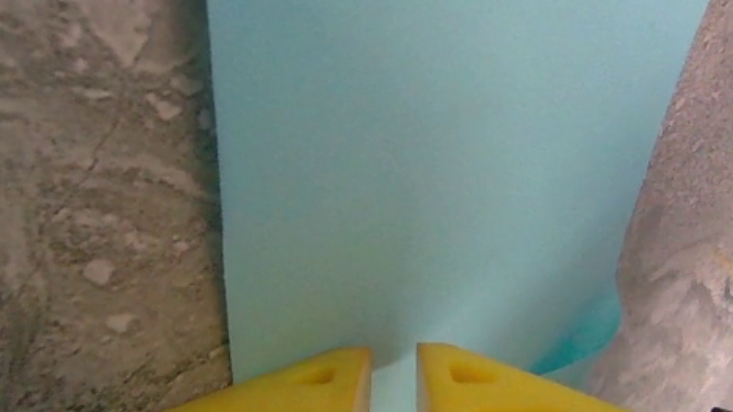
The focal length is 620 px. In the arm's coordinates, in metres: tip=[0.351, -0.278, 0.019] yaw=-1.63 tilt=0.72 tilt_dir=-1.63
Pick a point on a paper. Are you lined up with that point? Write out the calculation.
Paper: pixel (450, 44)
Where the gripper would land if it went straight down: (376, 368)
Error right in the picture ≈ 0.009 m
Error up in the picture ≈ 0.051 m
Picture right, in the arm's axes = (cos(yaw), sin(yaw)) = (cos(-1.63), sin(-1.63)) = (-0.059, -0.998)
Picture up, in the arm's axes = (-sin(yaw), cos(yaw)) = (0.998, -0.059)
Move = error right · picture right + error up · picture up = 0.009 · (-0.059, -0.998) + 0.051 · (0.998, -0.059) = (0.050, -0.012) m
Goal = tip + move = (0.351, -0.278) + (0.050, -0.012) = (0.401, -0.290) m
Length of the move = √(0.050² + (-0.012)²) = 0.051 m
Lined up (within 0.02 m)? 0.051 ≥ 0.02, so no
